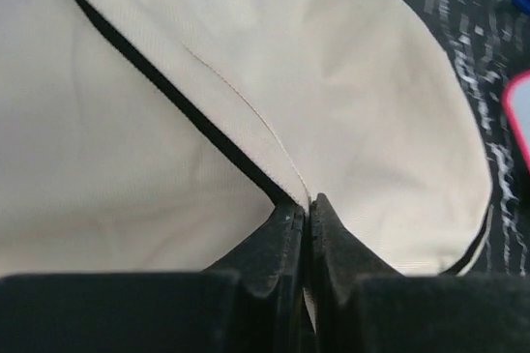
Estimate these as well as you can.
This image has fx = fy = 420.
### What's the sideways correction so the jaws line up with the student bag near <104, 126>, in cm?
Left by 10.9 centimetres

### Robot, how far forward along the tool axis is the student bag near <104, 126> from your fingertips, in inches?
About 2.7 inches

